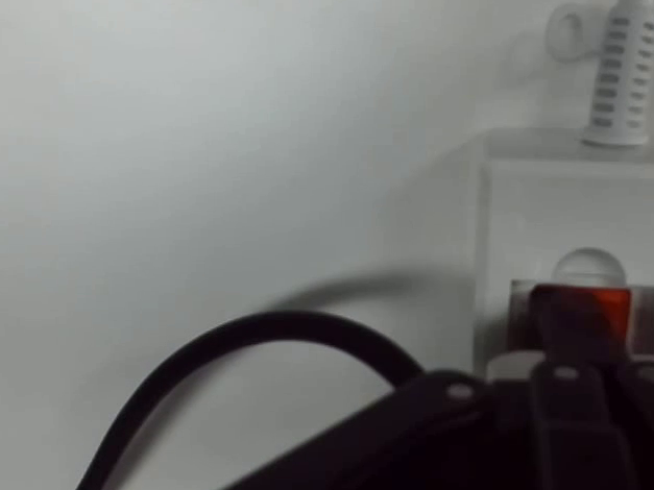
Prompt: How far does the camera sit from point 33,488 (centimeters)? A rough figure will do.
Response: About 26 cm

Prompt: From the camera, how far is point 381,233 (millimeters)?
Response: About 207 mm

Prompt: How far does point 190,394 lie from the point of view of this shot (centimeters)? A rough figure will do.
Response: About 23 cm

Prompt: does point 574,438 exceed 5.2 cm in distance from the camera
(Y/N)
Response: Y

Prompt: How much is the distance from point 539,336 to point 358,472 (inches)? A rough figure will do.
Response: About 3 in

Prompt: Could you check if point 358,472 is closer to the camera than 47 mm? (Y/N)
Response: N

